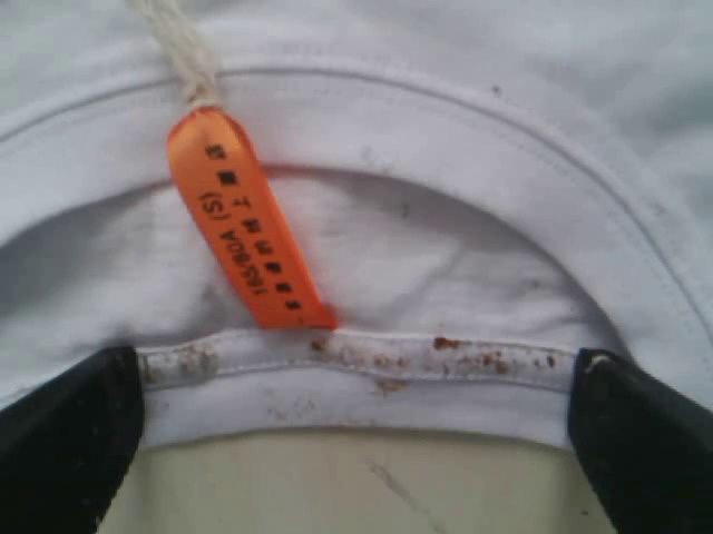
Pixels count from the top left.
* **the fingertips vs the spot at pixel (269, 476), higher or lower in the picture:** higher
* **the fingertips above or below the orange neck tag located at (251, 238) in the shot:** below
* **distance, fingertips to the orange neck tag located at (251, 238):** 0.046m
